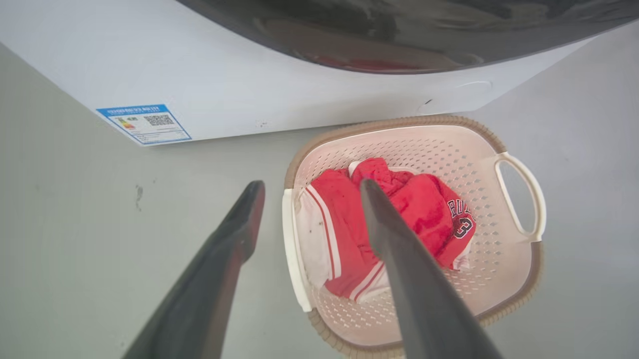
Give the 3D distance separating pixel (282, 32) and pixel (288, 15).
about 12 millimetres
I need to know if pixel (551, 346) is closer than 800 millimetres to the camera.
yep
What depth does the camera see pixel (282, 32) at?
about 168 millimetres
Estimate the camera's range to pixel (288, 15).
about 159 millimetres
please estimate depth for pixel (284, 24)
about 164 millimetres
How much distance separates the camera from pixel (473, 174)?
about 363 millimetres
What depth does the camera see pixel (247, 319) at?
about 354 millimetres
